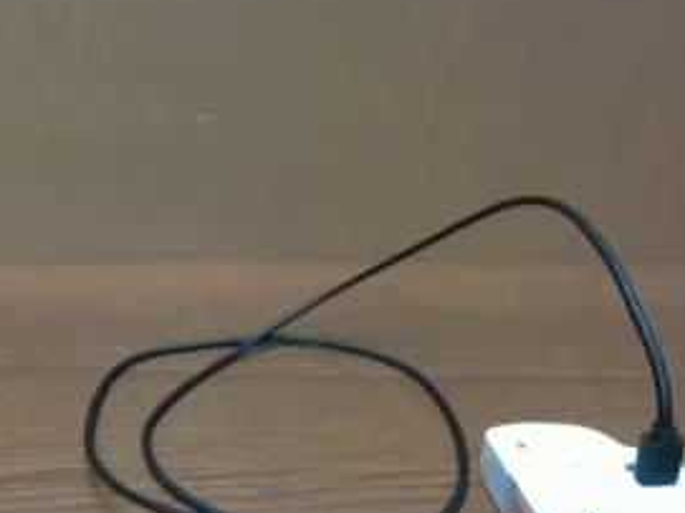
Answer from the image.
quick check: point <564, 347> or point <655, 24> closer to cam?
point <564, 347>
Range to point <269, 84>?
approx. 59.7 centimetres
What's the distance from my viewpoint to point <185, 291>?
approx. 57.8 centimetres
Less than 30 centimetres between the lens and point <87, 223>?
no
Please tell me the depth of point <478, 1> as seen from the camera.
approx. 60.5 centimetres
Range to point <327, 56>?
approx. 59.8 centimetres
What is the Euclidean distance between point <87, 223> and point <327, 56>?
approx. 21.5 centimetres
